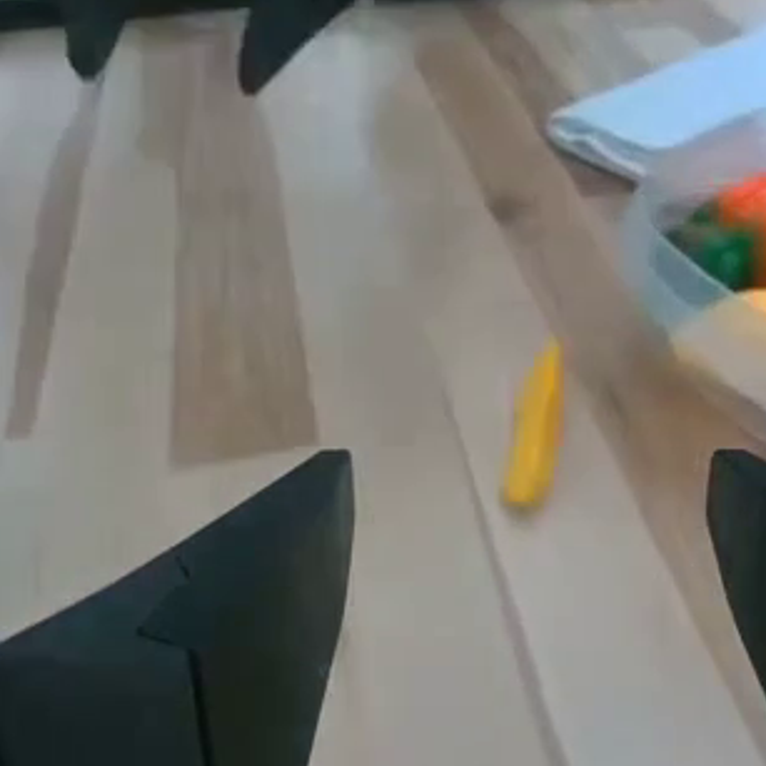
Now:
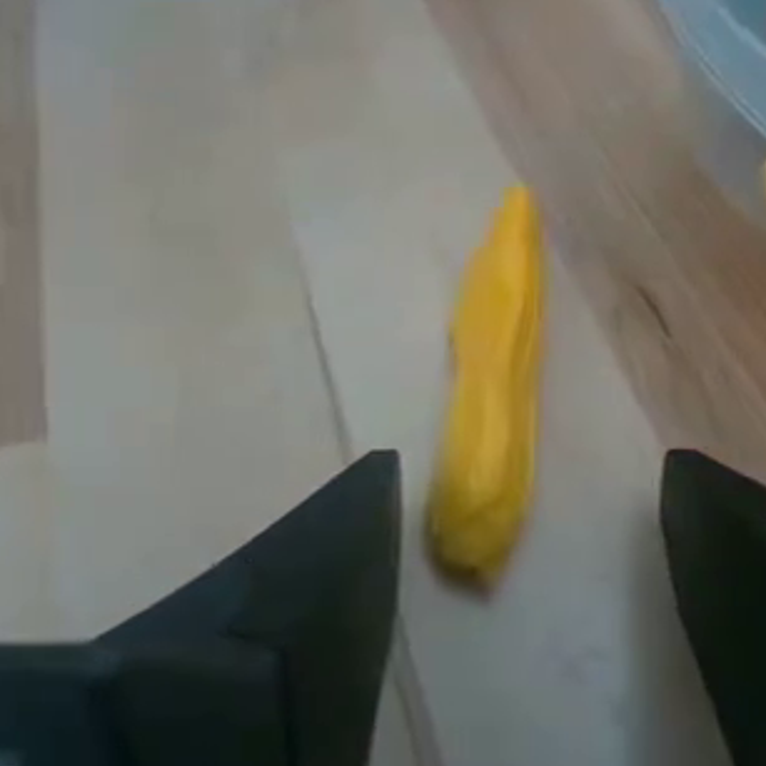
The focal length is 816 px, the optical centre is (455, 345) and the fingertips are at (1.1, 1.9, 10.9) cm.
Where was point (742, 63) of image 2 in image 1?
[656, 293]
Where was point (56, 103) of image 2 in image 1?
[305, 289]
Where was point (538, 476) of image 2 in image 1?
[556, 478]
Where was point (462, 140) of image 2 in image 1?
[524, 318]
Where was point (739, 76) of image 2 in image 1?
[655, 298]
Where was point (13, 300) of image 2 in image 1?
[296, 385]
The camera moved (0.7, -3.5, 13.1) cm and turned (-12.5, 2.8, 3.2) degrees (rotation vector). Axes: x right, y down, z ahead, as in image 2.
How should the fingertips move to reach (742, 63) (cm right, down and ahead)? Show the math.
In image 1: (656, 293)
Lens distortion: small
Corrected for the turn = (656, 293) rotated by (12.5, -2.8, -3.2) degrees = (613, 100)
Disparity in x = 613 - 742 = -129 px
Pixels from centre = 613 - 455 = 158 px
Depth = (focal length * move right - pixels from centre * move ahead) / disparity = (816 * 0.7 - 158 * 13.1) / (-129) = (571.2 - 2069.8) / (-129) = -1498.6 / (-129) = 11.6 cm
Right of the camera = (x - centre x) * depth / focal length = (742 - 455) * 11.6 / 816 = 4.1 cm
Down from the camera = (y - centre y) * depth / focal length = (63 - 345) * 11.6 / 816 = -4.0 cm
From the fingertips = (right, down, depth) - fingertips = (4.1, -4.0, 11.6) - (1.1, 1.9, 10.9) = (3.0, -5.9, 0.7) cm
Is that point where the fingertips would close? no
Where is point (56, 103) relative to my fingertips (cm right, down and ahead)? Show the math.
In image 1: (305, 289)
Lens distortion: small
Corrected for the turn = (305, 289) rotated by (12.5, -2.8, -3.2) degrees = (248, 113)
Disparity in x = 248 - 56 = 192 px
Pixels from centre = 248 - 455 = -207 px
Depth = (focal length * move right - pixels from centre * move ahead) / disparity = (816 * 0.7 - (-207) * 13.1) / 192 = (571.2 - (-2711.7)) / 192 = 3282.9 / 192 = 17.1 cm
Right of the camera = (x - centre x) * depth / focal length = (56 - 455) * 17.1 / 816 = -8.4 cm
Down from the camera = (y - centre y) * depth / focal length = (103 - 345) * 17.1 / 816 = -5.1 cm
From the fingertips = (right, down, depth) - fingertips = (-8.4, -5.1, 17.1) - (1.1, 1.9, 10.9) = (-9.5, -7.0, 6.2) cm
Is that point where the fingertips would close? no
